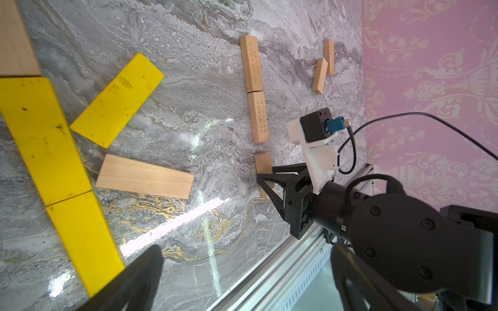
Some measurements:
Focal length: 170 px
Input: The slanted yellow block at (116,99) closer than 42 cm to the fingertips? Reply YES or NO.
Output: YES
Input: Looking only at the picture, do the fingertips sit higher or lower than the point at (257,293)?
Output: In the picture, the fingertips appear higher than the point at (257,293).
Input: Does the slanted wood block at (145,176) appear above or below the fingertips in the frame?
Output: The slanted wood block at (145,176) appears above the fingertips in the frame.
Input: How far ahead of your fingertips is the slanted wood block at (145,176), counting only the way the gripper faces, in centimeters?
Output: Approximately 8.9 cm.
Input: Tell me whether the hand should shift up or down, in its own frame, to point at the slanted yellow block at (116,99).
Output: The gripper should go up.
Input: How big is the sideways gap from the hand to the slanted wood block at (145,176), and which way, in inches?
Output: 4.1 in to the left, approximately.
